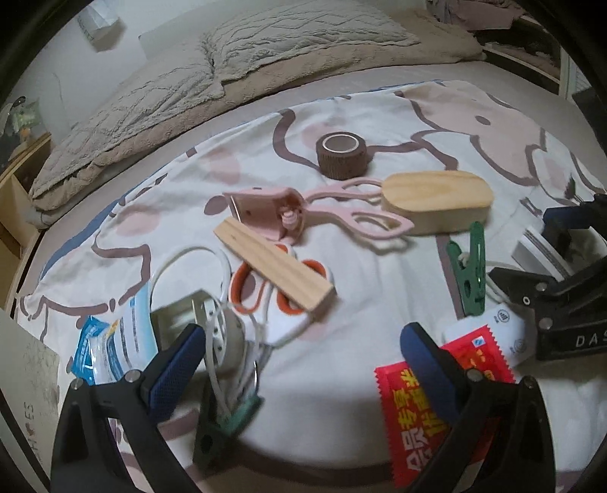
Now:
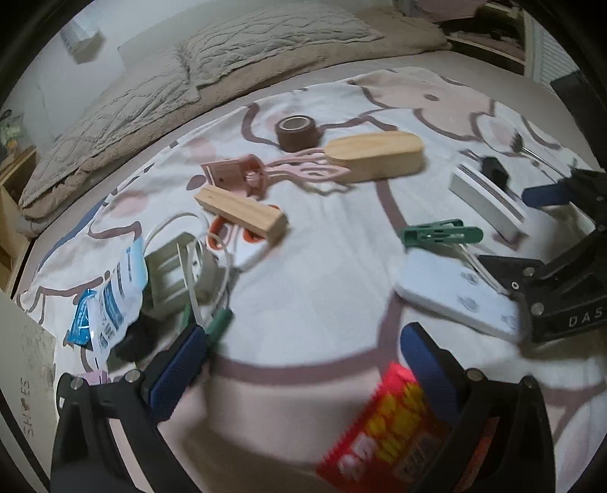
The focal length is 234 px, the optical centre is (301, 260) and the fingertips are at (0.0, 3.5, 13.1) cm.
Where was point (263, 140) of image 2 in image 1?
[300, 159]
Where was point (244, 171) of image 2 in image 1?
[278, 207]
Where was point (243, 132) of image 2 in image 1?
[275, 146]
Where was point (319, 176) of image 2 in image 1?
[375, 226]
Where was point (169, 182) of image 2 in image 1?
[183, 199]
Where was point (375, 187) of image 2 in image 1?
[436, 246]
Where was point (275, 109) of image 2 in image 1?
[314, 120]
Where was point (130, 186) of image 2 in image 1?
[139, 199]
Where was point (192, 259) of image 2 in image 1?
[212, 326]
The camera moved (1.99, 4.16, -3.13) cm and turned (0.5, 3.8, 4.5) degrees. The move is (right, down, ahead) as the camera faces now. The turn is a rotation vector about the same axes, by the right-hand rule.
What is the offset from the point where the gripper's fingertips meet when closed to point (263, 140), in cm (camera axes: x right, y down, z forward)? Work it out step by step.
Same point in image 1: (300, 159)
Lens distortion: too large to triangulate
Depth by eye ≈ 22.5 cm
Right of the camera ≈ -4.0 cm
Down from the camera ≈ -12.8 cm
From the fingertips = (right, down, depth) − fingertips = (-4.0, -12.8, 22.5) − (0.0, 3.5, 13.1) = (-4.0, -16.3, 9.4) cm
If I closed now, would that point be between the fingertips? no
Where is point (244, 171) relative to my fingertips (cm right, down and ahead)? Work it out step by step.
Same point in image 1: (278, 207)
Lens distortion: too large to triangulate
Depth by eye ≈ 17.6 cm
Right of the camera ≈ -4.6 cm
Down from the camera ≈ -7.2 cm
From the fingertips = (right, down, depth) − fingertips = (-4.6, -7.2, 17.6) − (0.0, 3.5, 13.1) = (-4.6, -10.7, 4.5) cm
If I closed now, would that point be between the fingertips? no
